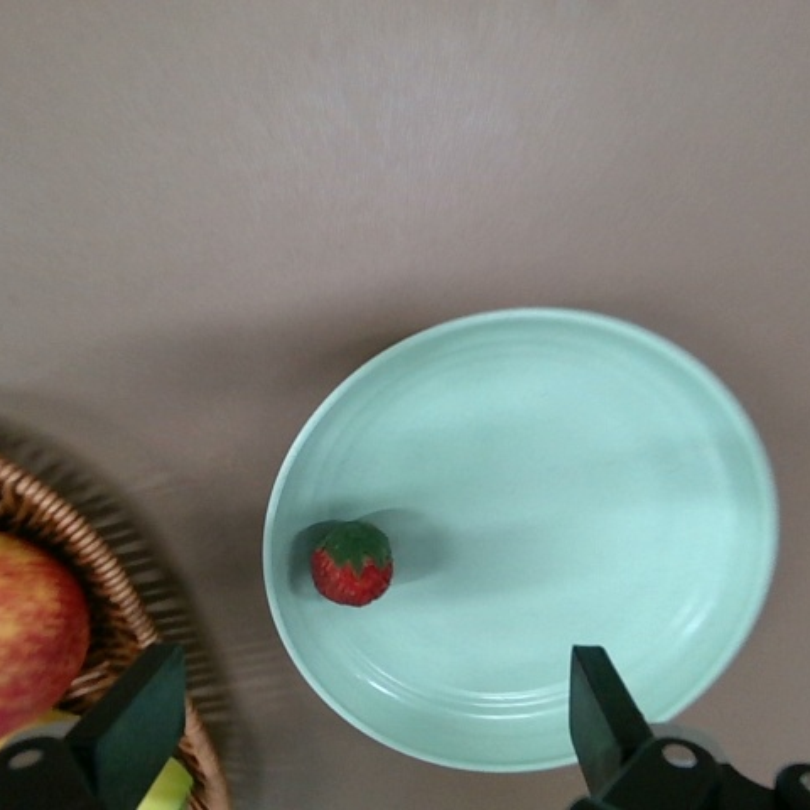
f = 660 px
Is the gripper horizontally offset to the right of the plate near [549, 491]?
No
Relative to the gripper, is the basket near [107, 579] on the right or the left in this photo?
Left
